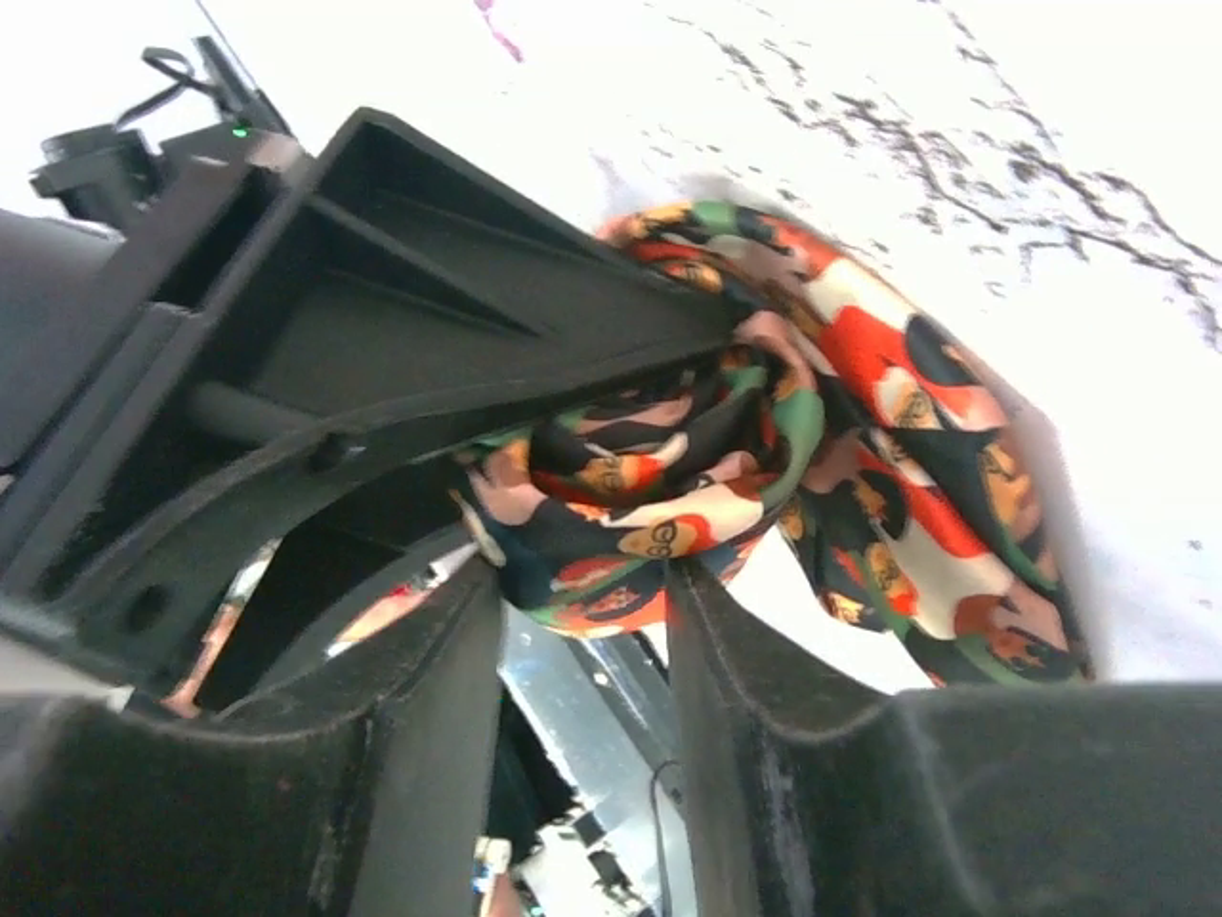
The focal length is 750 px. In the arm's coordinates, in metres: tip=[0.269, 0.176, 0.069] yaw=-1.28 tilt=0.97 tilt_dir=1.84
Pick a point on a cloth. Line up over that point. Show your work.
Cloth: at (842, 425)
Spot straight below the gripper: (790, 442)
Offset right in the picture ≈ 0.015 m
Offset up in the picture ≈ 0.022 m
Picture right, in the arm's axes = (cos(yaw), sin(yaw)) = (cos(-1.28), sin(-1.28)) = (0.287, -0.958)
Picture up, in the arm's axes = (-sin(yaw), cos(yaw)) = (0.958, 0.287)
Move = offset right · picture right + offset up · picture up = 0.015 · (0.287, -0.958) + 0.022 · (0.958, 0.287) = (0.025, -0.008) m
New position = tip + move = (0.269, 0.176) + (0.025, -0.008) = (0.294, 0.168) m
Distance to move = √(0.025² + (-0.008)²) = 0.026 m
Lined up before the move (within 0.02 m)? 0.026 ≥ 0.02, so no
